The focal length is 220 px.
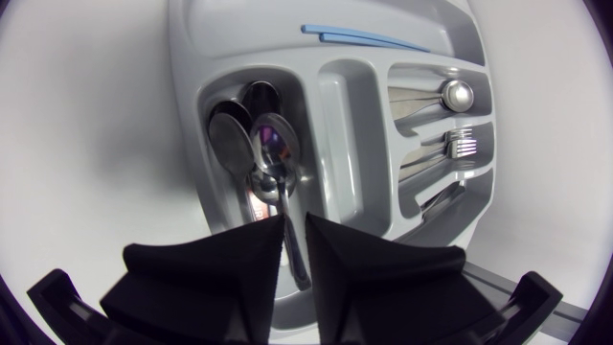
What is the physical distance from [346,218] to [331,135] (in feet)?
0.223

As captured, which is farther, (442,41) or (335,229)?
(442,41)

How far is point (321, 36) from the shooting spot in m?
0.152

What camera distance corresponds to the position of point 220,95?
0.365ft

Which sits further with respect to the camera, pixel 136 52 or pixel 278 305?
pixel 278 305

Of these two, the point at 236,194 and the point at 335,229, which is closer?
the point at 335,229

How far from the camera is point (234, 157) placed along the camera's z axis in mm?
111

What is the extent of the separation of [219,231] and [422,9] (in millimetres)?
298

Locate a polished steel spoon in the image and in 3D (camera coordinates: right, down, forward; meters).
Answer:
(273, 144), at (-0.012, -0.009, 0.109)

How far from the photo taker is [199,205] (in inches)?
5.34

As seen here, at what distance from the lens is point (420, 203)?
19.2cm

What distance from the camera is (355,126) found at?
154 mm

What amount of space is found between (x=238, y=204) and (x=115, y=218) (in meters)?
0.095

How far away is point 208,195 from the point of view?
0.110 meters

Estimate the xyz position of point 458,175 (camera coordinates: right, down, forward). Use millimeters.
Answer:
(199, 18, 217)

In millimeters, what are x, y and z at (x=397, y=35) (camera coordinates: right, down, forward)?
(108, -136, 189)

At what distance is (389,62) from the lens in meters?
0.127

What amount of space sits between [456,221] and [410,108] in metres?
0.154
